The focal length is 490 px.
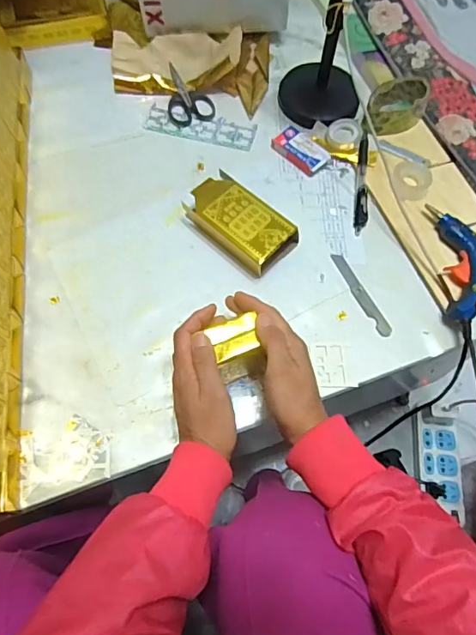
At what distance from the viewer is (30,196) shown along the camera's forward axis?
603 millimetres

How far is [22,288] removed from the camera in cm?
55.0

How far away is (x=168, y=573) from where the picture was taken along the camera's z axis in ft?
1.093

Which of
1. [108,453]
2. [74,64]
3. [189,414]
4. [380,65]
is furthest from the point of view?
[380,65]

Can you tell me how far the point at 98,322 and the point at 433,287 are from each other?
375mm

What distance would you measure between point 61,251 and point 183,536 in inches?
14.29

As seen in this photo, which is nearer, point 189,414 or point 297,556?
point 297,556

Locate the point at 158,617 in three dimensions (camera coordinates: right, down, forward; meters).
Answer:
(-0.054, 0.204, 0.331)

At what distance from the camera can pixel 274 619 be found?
0.341 m

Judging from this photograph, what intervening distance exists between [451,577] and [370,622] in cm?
8.1

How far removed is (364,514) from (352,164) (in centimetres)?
43.2

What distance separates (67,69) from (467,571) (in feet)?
2.393

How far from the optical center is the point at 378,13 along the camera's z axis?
46.99 inches

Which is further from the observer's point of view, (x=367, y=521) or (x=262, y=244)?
(x=262, y=244)

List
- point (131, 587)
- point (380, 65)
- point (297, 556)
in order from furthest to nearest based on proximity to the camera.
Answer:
point (380, 65) > point (297, 556) > point (131, 587)

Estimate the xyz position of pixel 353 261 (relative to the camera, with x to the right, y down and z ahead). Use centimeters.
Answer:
(13.4, -6.5, 56.9)

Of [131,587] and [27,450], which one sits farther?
[27,450]

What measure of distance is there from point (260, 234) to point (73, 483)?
0.320 m

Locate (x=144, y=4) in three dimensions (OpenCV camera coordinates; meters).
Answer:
(-0.123, -0.412, 0.648)

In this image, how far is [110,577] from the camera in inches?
12.80

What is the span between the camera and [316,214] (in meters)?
0.598

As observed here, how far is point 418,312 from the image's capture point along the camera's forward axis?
0.544 metres

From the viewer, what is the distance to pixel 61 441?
490 millimetres
